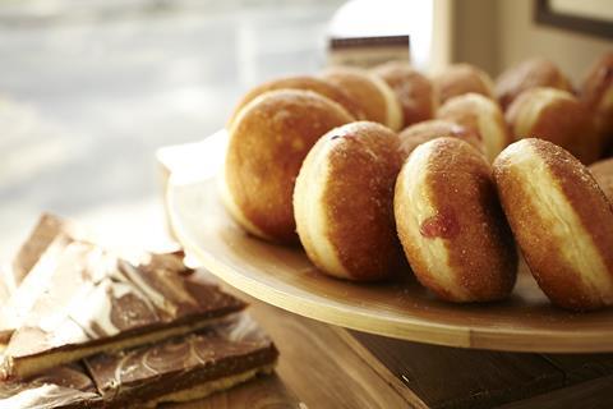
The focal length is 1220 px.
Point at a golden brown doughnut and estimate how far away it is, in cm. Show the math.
Location: (454, 223)
Edges: (427, 142), (480, 300)
Span in pixels = √((480 - 427)² + (300 - 142)²) = 167 px
Actual span ≈ 8.8 cm
Distance = focal length · actual span / span in pixels = 1220 · 8.8 / 167 = 64.3 cm
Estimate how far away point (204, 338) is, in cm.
73.6
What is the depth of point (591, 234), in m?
0.619
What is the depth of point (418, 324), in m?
0.625
